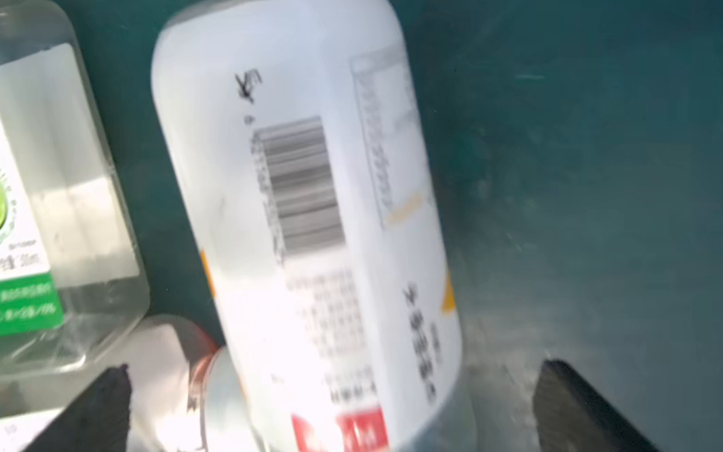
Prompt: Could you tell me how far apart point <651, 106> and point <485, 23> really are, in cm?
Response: roughly 5.4 centimeters

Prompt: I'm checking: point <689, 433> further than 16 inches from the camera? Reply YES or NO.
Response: NO

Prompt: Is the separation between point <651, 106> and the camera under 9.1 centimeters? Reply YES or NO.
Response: NO

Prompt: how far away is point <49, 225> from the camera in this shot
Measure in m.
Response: roughly 0.146 meters

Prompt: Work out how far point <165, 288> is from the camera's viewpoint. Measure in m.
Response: roughly 0.192 meters

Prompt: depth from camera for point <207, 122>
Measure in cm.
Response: roughly 9.4 centimeters

